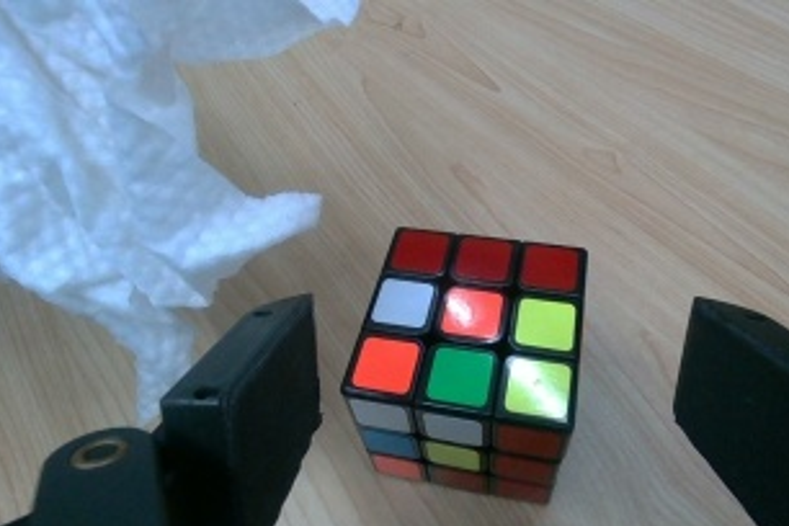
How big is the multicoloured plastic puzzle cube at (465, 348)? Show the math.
Actual size ≈ 7.2 cm
Edge pixels: (448, 482), (480, 239)
Size in pixels = √((480 - 448)² + (482 - 239)²) = 245 px
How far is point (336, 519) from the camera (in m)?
0.172
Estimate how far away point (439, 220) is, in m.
0.243
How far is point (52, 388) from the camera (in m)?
0.206
